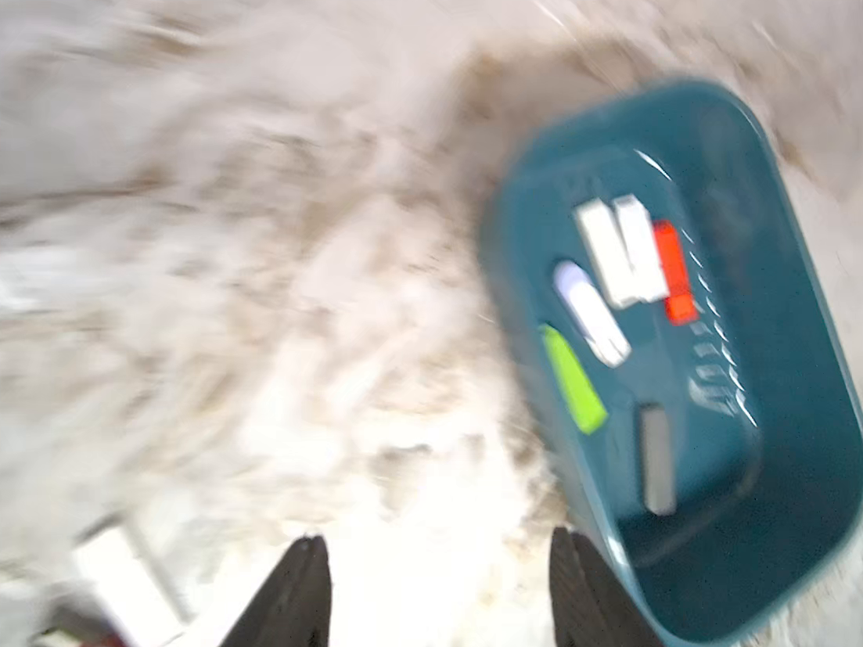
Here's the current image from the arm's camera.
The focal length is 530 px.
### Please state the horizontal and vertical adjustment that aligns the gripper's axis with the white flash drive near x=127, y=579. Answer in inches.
Shift 5.3 inches to the left and 4.9 inches down.

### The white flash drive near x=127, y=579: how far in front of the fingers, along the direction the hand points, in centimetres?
7.9 centimetres ahead.

